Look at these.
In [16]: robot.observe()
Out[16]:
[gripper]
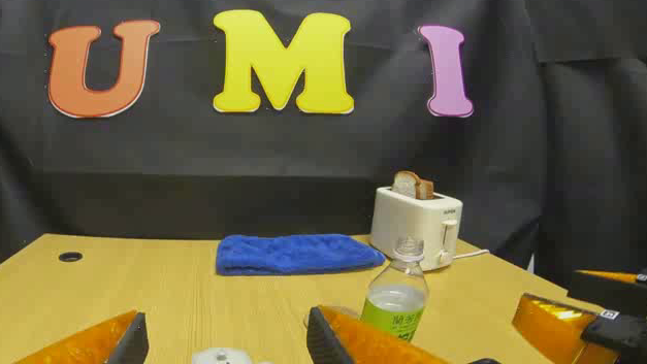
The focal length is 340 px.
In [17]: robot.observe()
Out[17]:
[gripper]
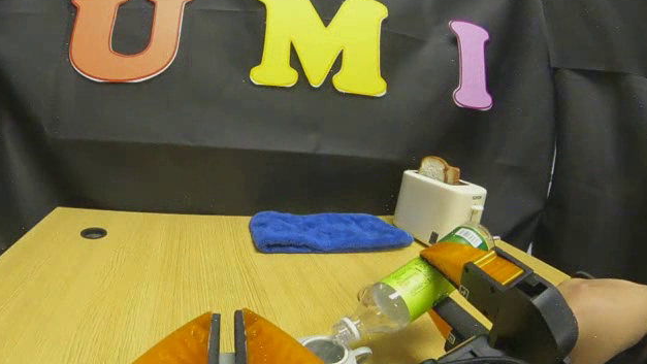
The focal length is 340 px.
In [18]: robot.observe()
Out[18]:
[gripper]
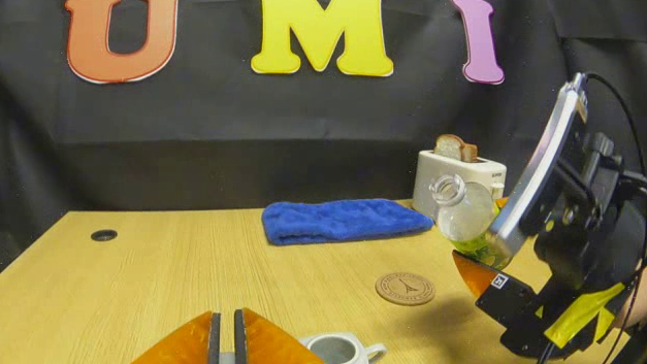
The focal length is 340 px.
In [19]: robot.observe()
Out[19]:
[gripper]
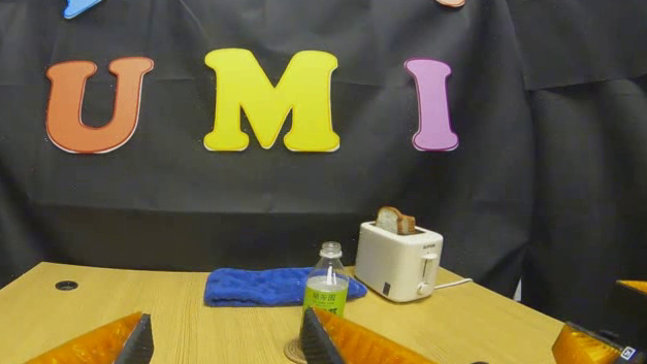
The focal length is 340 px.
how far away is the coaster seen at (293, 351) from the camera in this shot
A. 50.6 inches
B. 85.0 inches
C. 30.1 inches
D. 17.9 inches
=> D. 17.9 inches
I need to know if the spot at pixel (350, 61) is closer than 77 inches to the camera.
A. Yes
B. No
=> A. Yes
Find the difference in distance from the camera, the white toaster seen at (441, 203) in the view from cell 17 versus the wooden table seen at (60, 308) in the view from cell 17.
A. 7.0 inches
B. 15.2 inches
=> B. 15.2 inches
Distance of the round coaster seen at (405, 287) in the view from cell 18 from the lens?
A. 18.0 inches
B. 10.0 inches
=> A. 18.0 inches
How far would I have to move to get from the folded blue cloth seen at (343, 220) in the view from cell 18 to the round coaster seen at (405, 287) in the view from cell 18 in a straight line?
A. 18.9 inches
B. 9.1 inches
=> B. 9.1 inches
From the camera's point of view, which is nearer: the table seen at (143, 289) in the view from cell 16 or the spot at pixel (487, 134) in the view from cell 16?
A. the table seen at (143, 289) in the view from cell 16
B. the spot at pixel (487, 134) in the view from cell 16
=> A. the table seen at (143, 289) in the view from cell 16
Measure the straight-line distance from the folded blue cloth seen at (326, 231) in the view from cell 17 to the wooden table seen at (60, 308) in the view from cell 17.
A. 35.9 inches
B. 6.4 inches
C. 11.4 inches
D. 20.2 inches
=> D. 20.2 inches
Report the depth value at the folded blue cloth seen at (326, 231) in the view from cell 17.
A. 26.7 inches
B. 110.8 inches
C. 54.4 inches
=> A. 26.7 inches
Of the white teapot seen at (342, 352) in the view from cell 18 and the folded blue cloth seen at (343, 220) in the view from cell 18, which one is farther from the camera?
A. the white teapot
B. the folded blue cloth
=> B. the folded blue cloth
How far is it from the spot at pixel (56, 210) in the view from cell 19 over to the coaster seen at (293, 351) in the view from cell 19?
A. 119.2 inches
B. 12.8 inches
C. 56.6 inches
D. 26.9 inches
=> D. 26.9 inches
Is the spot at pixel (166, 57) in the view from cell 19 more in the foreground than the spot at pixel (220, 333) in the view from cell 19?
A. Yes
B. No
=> B. No
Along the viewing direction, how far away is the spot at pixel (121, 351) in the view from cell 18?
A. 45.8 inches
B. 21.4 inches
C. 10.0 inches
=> C. 10.0 inches
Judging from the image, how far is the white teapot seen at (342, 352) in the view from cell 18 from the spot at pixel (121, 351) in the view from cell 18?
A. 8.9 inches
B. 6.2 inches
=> A. 8.9 inches
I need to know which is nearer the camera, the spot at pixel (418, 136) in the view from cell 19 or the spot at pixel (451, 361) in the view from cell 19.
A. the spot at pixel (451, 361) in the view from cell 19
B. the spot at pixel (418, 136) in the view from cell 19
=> A. the spot at pixel (451, 361) in the view from cell 19
